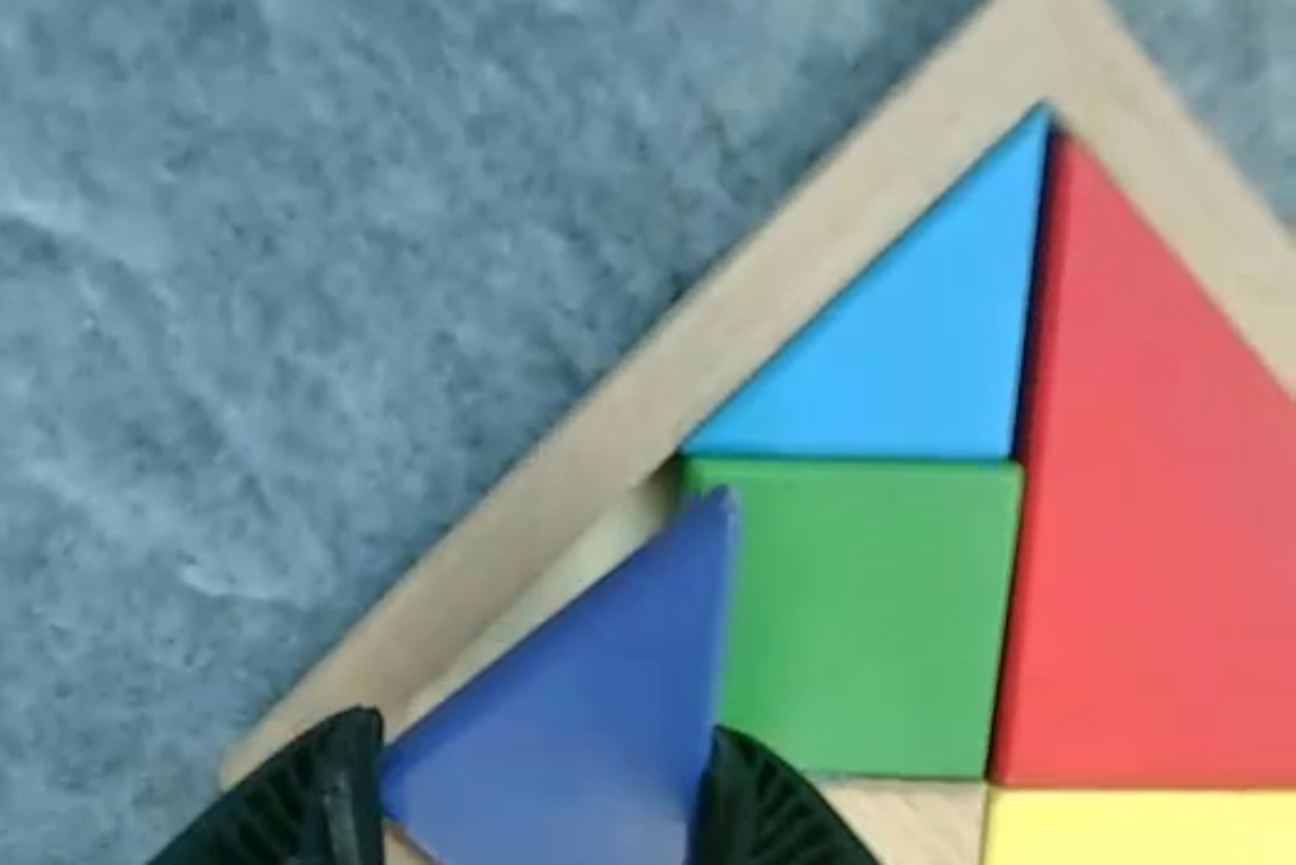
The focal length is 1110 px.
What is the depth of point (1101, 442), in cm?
11.5
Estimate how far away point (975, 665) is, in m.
0.120
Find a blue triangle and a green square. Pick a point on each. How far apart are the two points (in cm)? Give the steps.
Blue triangle: at (543, 784), depth ≈ 11.0 cm
Green square: at (868, 603), depth ≈ 11.9 cm
Gap in the image plane ≈ 3.9 cm
Depth gap = 11.9 − 11.0 = 0.9 cm
Distance = √(gap in the image plane² + depth gap²) = √(3.9² + 0.9²) = 4.0 cm
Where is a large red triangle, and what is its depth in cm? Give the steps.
Position in the image: (1151, 655)
Opposite edges: (1144, 786), (1155, 236)
Span in pixels = √((1155 − 1144)² + (786 − 236)²) = 550 px
True span ≈ 5.9 cm
Distance = focal length × true span / span in pixels = 1110 × 5.9 / 550 = 11.9 cm
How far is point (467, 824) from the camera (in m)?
0.111
